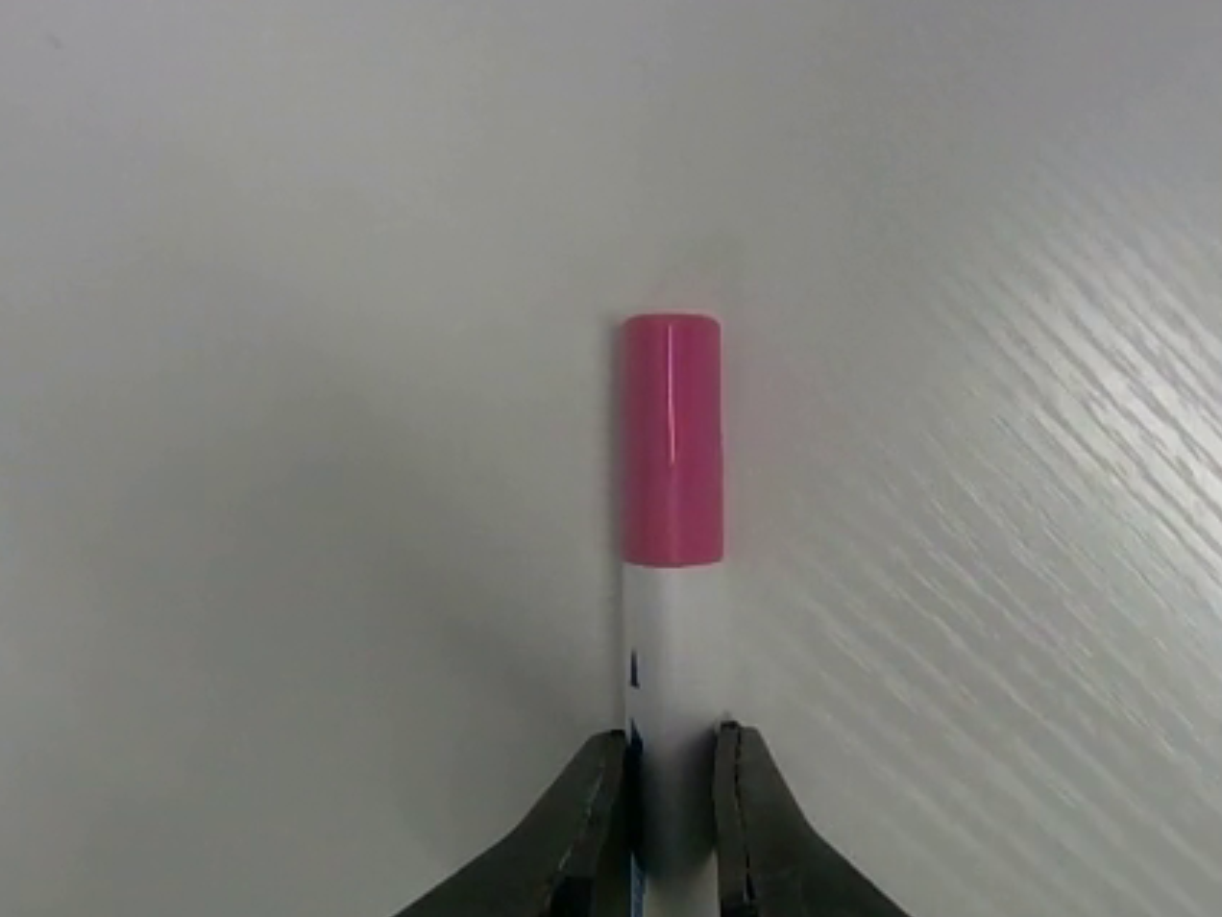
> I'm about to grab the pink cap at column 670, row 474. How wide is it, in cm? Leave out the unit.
1.3
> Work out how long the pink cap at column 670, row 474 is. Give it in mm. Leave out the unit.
30
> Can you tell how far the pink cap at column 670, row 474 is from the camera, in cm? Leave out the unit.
14.0
